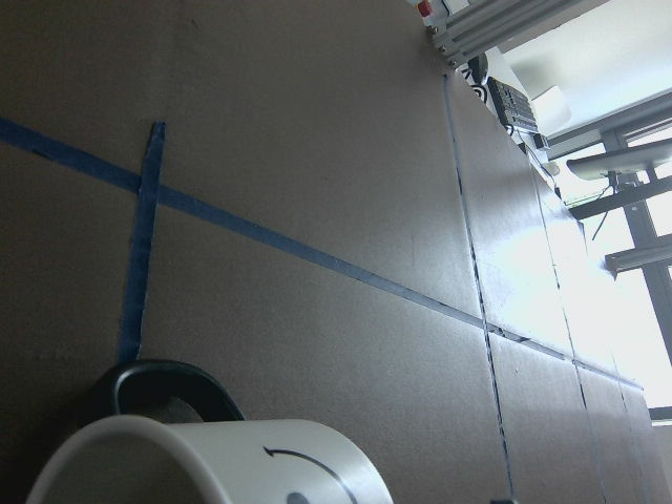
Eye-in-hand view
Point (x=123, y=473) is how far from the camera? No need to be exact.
approximately 14 cm

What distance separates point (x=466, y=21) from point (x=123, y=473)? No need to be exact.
approximately 64 cm

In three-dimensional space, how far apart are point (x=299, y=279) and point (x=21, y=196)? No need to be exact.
approximately 15 cm

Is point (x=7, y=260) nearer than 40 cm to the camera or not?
yes

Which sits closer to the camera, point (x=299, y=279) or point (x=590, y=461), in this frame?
point (x=299, y=279)

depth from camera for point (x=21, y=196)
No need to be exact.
approximately 18 cm

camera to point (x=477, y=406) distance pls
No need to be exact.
approximately 44 cm

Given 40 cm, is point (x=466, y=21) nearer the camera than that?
no

